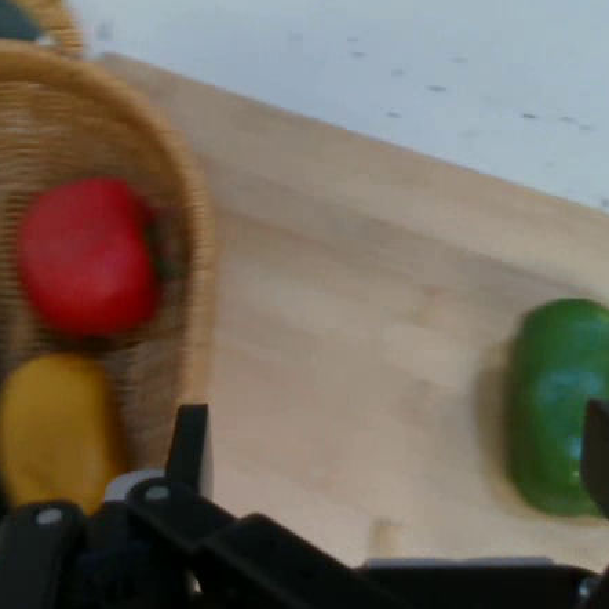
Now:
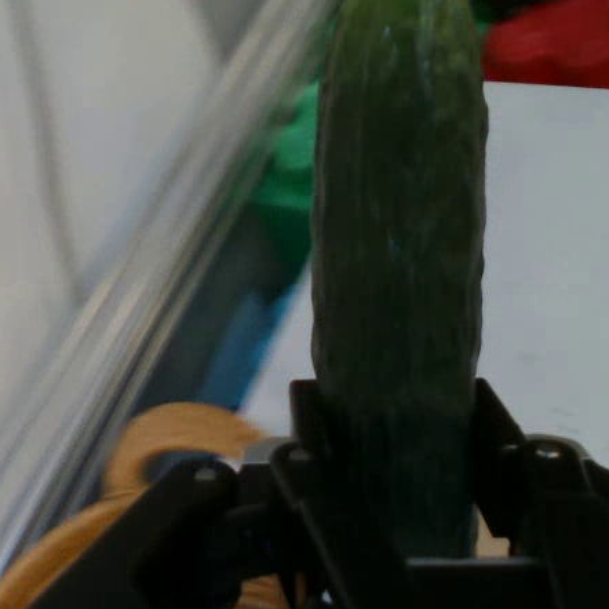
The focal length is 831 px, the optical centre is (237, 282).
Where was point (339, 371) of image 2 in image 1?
moved
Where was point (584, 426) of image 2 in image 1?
[361, 42]
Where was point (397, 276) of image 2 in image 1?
moved
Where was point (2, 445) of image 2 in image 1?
out of view
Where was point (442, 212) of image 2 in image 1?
moved
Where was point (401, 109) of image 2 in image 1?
moved
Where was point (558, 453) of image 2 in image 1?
on the gripper
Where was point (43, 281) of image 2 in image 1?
out of view
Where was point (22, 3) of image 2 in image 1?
out of view
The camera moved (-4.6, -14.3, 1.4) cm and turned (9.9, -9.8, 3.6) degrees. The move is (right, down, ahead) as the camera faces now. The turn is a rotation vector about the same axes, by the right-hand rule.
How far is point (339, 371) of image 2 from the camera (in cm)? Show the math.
Same point in image 1: it moved, so can't triangulate
Depth by eye ≈ 15.4 cm
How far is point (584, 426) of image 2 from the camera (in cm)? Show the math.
Same point in image 1: (361, 42)
Lens distortion: small
Without the rotation = (361, 42) rotated by (-9.9, 9.8, -3.6) degrees = (493, 174)
Shift in y = 174 - 426 = -252 px
Pixels from centre = 174 - 282 = -108 px
Depth = (focal length * move down - pixels from centre * move ahead) / shift = (831 * (-14.3) - (-108) * 1.4) / (-252) = (-11883.3 - (-151.2)) / (-252) = -11732.1 / (-252) = 46.6 cm
